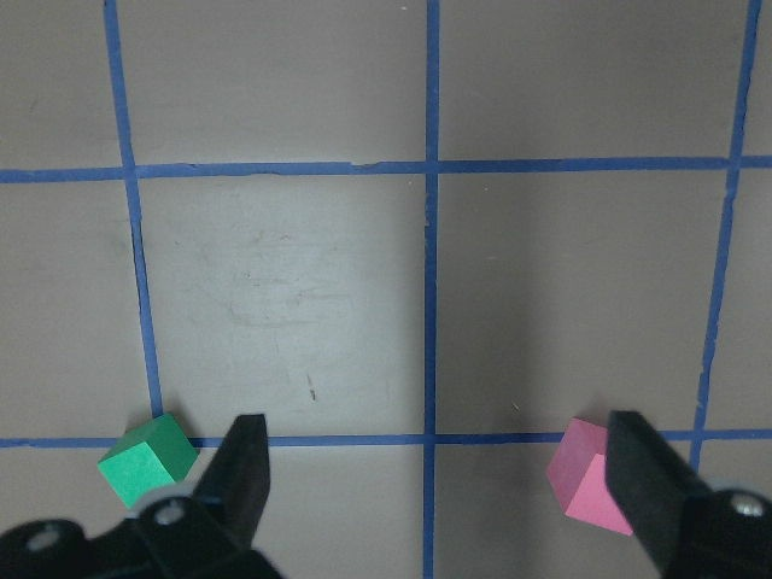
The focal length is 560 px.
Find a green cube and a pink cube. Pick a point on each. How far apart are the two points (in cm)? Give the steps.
Green cube: at (153, 455), depth ≈ 45.2 cm
Pink cube: at (577, 467), depth ≈ 45.9 cm
Difference in the image plane ≈ 34.2 cm
Depth difference = 45.9 - 45.2 = 0.7 cm
Straight-line distance = √(difference in the image plane² + depth difference²) = √(34.2² + 0.7²) = 34.2 cm
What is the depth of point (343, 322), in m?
0.473
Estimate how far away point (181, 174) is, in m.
0.443
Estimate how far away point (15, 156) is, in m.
0.440
